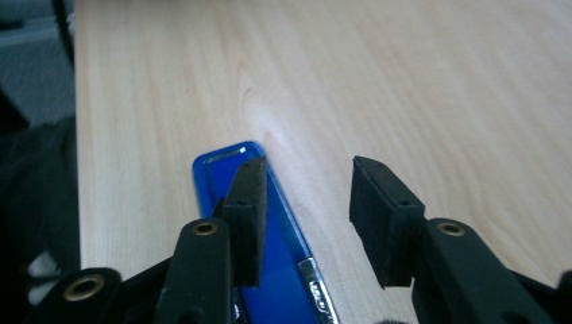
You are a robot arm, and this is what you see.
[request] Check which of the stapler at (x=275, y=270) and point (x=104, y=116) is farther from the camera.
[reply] point (x=104, y=116)
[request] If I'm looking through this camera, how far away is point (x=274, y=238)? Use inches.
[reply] approx. 6.5 inches
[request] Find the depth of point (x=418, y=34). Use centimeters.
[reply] approx. 26.7 centimeters
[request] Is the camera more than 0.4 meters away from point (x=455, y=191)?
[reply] no
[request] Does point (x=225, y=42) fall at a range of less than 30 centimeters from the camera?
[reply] yes
